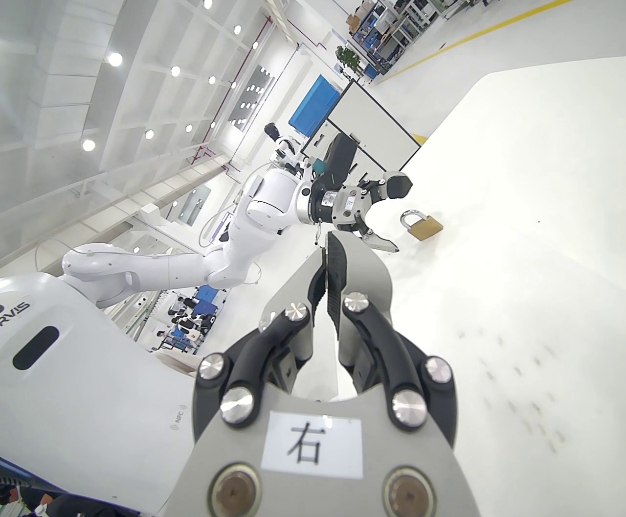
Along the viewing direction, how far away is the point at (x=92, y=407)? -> 0.30 m
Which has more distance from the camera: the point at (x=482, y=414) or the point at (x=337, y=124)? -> The point at (x=337, y=124)
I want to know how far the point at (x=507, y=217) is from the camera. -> 0.28 m
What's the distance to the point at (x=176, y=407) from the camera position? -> 0.37 m
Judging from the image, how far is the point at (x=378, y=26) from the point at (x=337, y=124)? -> 4.60 m
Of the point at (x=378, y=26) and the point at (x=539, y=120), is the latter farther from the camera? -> Nope
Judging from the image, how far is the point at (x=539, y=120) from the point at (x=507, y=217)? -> 0.16 m
